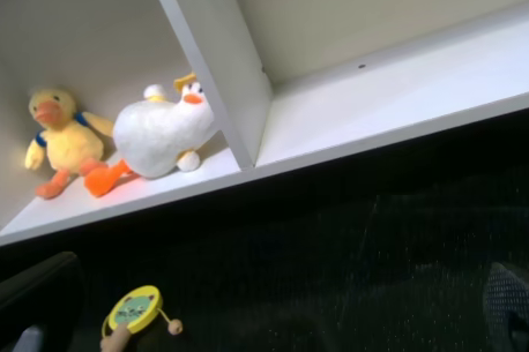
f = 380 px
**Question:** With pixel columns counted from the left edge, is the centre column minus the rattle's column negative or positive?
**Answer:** Positive

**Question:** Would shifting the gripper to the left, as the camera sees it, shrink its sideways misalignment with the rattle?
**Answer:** Yes

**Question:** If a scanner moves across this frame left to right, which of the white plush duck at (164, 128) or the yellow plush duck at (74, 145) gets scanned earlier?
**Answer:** The yellow plush duck

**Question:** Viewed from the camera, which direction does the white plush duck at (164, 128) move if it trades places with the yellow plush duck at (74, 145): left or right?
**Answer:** Left

